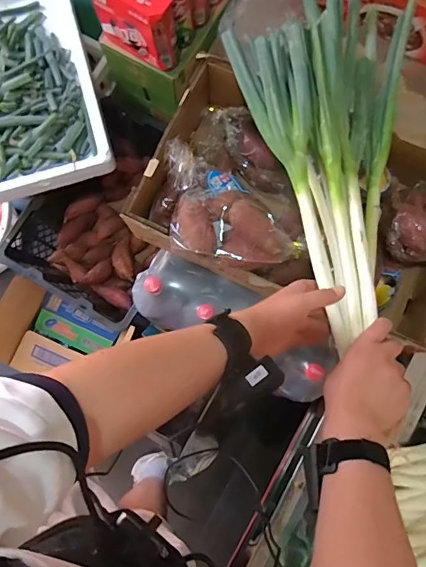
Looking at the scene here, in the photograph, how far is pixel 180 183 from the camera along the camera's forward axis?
0.659 metres

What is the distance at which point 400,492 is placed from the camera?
562 mm

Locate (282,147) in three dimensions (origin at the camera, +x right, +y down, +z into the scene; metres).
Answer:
(0.098, -0.193, 0.595)

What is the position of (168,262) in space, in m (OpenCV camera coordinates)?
(-0.082, -0.040, 0.782)

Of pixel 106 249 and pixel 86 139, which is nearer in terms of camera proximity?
pixel 86 139

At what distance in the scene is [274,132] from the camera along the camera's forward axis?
599 millimetres

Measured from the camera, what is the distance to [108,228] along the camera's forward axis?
3.919ft

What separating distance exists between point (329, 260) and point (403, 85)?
64.5 cm

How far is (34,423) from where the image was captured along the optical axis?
0.912 feet

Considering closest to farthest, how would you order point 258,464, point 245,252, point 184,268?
point 245,252 → point 184,268 → point 258,464

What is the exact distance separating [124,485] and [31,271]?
73.5 cm

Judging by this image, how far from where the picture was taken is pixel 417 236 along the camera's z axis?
602 millimetres

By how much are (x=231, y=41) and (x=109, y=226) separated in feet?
2.130

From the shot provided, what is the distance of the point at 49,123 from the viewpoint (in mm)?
946

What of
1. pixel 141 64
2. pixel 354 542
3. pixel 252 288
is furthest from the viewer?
pixel 141 64

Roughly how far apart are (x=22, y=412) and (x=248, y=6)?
0.930 m

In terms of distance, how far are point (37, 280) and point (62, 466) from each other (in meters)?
0.836

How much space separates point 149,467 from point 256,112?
1.092m

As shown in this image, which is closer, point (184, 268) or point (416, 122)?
point (184, 268)

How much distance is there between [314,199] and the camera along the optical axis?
57.9 cm

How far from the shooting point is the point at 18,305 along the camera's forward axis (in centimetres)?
103.0

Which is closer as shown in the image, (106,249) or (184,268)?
(184,268)

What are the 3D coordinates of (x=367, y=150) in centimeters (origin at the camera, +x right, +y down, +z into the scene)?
(23.8, -20.5, 64.6)
